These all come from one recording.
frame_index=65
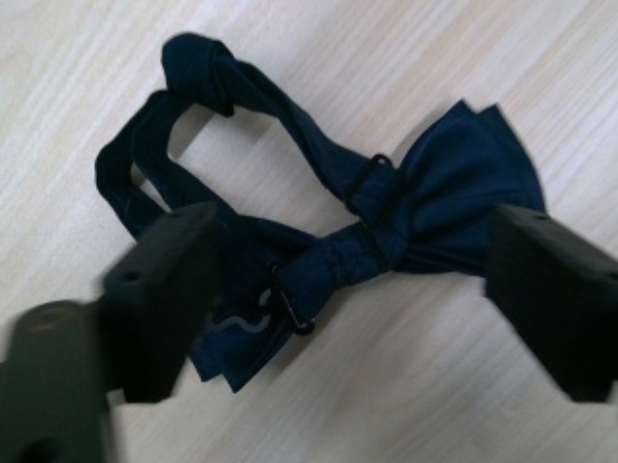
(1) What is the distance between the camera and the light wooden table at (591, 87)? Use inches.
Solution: 5.0
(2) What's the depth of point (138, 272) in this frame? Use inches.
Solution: 2.8
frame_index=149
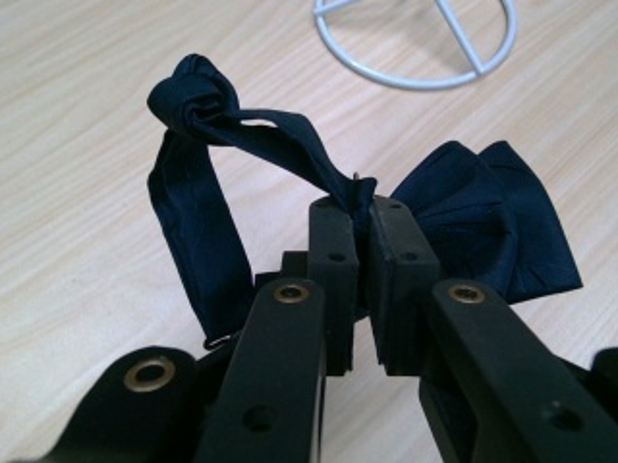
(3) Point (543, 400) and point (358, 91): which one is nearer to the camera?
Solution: point (543, 400)
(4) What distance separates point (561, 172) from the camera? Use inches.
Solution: 9.3
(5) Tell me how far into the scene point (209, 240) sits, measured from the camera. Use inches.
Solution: 5.0
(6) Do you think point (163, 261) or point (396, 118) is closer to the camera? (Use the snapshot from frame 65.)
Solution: point (163, 261)
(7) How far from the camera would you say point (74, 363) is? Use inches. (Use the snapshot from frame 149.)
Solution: 7.9
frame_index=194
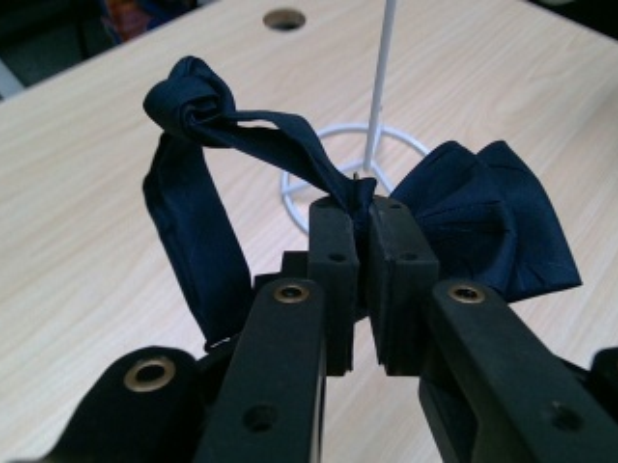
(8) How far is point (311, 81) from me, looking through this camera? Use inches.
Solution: 16.7
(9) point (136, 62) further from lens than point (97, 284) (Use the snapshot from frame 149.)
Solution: yes
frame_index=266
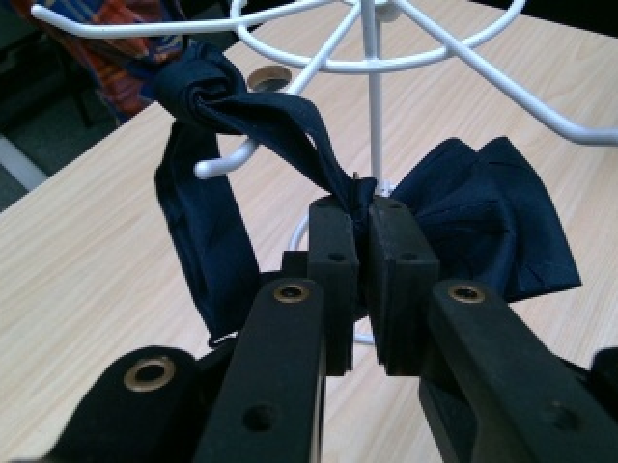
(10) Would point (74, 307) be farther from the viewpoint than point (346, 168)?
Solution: no
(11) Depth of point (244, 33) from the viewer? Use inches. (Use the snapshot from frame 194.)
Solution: 18.5
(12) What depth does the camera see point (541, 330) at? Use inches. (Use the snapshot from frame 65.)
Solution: 3.1
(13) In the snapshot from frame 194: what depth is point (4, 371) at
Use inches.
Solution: 10.5
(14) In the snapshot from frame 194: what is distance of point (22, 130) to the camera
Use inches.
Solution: 15.0
